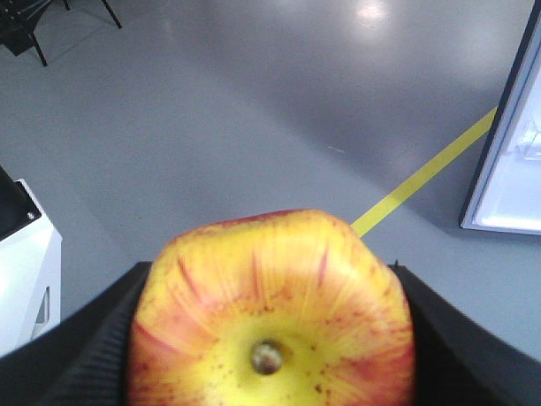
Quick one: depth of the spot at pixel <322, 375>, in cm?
The distance from the camera to the spot at pixel <322, 375> is 9 centimetres.
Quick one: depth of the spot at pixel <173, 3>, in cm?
The distance from the camera to the spot at pixel <173, 3> is 262 centimetres.
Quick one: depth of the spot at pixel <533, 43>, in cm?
The distance from the camera to the spot at pixel <533, 43> is 83 centimetres.
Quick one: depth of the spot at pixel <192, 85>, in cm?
The distance from the camera to the spot at pixel <192, 85> is 202 centimetres.
